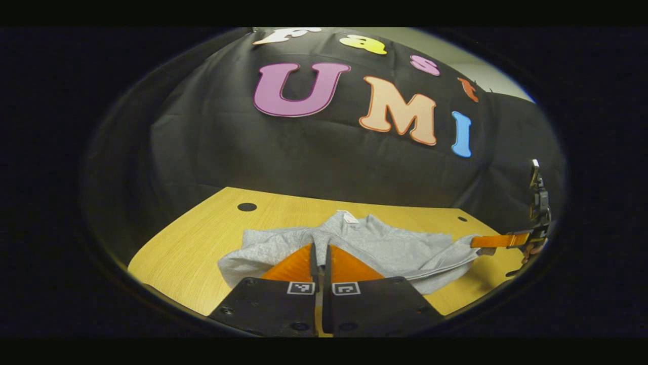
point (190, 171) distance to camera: 17.0 inches.
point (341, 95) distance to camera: 17.1 inches.
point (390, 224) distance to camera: 17.7 inches.
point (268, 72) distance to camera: 14.7 inches.
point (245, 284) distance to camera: 2.5 inches.
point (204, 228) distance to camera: 10.3 inches.
